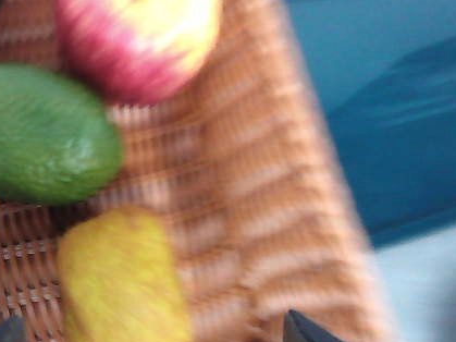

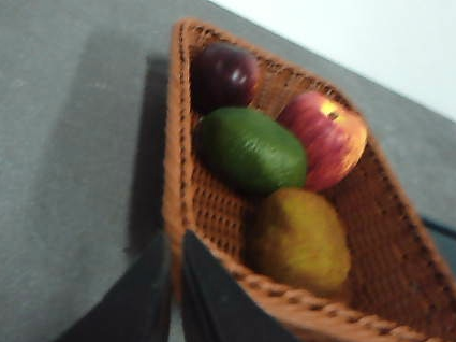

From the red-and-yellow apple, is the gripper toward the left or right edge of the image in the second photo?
Left
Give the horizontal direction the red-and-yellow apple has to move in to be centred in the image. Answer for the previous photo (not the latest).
Right
